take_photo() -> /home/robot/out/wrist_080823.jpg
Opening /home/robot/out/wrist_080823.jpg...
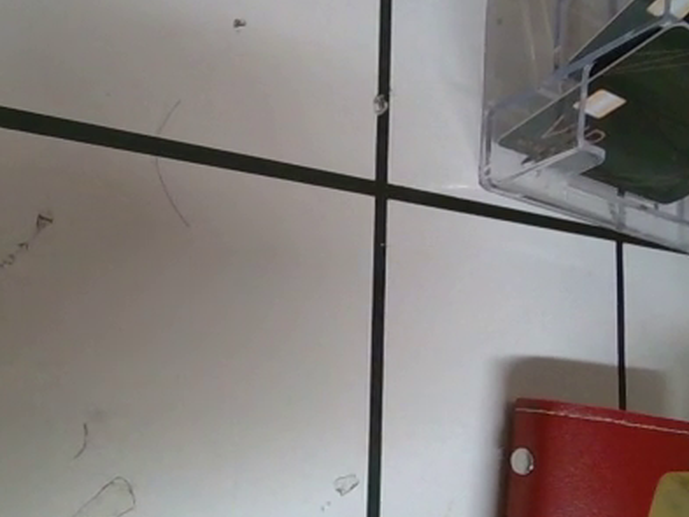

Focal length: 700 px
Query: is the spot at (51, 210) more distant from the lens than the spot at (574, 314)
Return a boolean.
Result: False
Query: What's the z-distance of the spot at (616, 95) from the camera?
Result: Approximately 7 in.
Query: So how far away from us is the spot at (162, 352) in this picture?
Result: Approximately 5 in.
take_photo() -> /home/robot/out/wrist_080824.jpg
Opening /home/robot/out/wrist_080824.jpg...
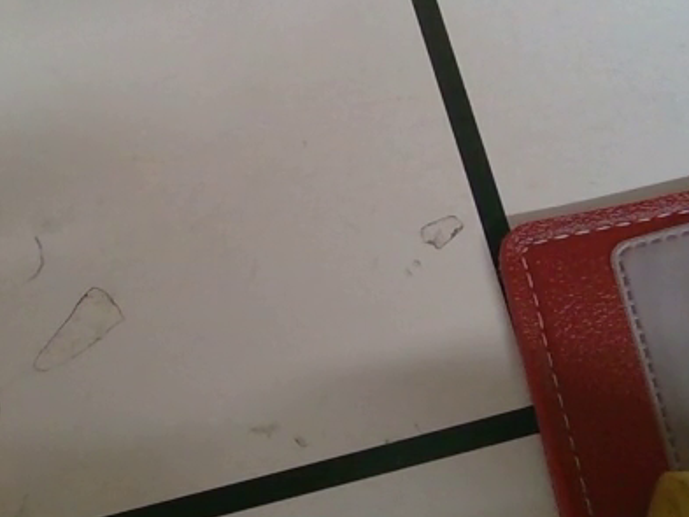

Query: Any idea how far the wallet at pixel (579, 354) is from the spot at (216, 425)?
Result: Approximately 2 in.
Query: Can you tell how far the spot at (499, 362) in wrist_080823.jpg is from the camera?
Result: Approximately 8 in.
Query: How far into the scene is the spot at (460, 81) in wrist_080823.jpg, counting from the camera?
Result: Approximately 8 in.
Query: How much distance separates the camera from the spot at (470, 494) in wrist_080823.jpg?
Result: Approximately 7 in.
